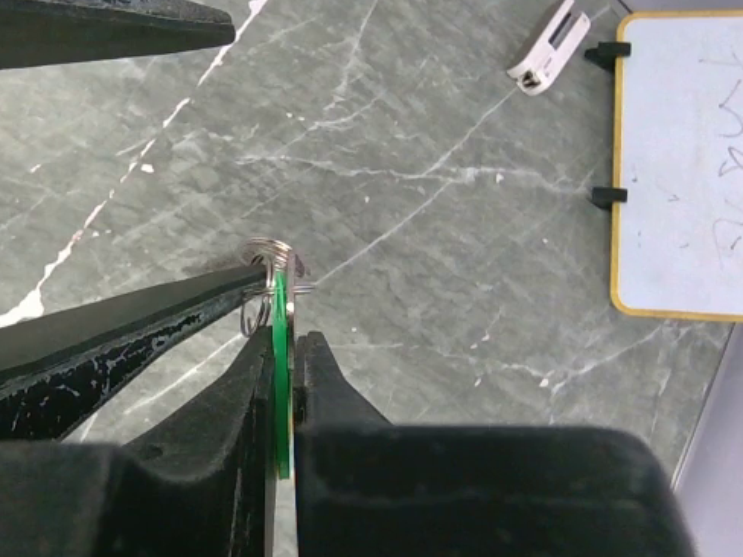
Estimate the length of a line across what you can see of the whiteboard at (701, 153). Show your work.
Physical size ≈ 29.5 cm
Endpoints: (701, 14), (701, 318)
Apparent size = 318 − 14 = 304 px
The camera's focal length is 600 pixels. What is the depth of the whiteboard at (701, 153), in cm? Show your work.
Distance = focal length × physical size / apparent size = 600 × 29.5 / 304 = 58.2 cm
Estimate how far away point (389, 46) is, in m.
0.520
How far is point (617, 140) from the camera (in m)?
0.580
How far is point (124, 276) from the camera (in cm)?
42.0
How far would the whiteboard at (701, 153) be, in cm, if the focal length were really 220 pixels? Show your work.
Distance = focal length × physical size / apparent size = 220 × 29.5 / 304 = 21.3 cm
